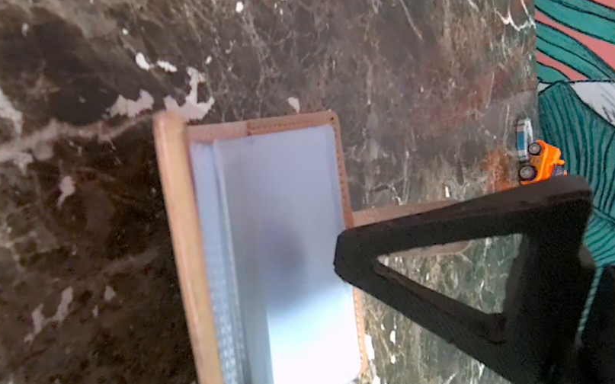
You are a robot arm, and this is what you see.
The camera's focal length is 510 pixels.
Work out how far the point at column 327, row 244 is from the camera's viewpoint. Report lengths in cm.
Answer:
19.9
What distance is the point at column 580, row 299 from the camera at in cm?
Answer:
17.5
Give the 3D distance separating the point at column 488, row 7 and the point at column 450, row 186. Report lengths in cm.
Answer:
17.9
In terms of distance from the camera, does the point at column 488, row 7 exceed the point at column 452, row 115? Yes or no?
Answer:
Yes
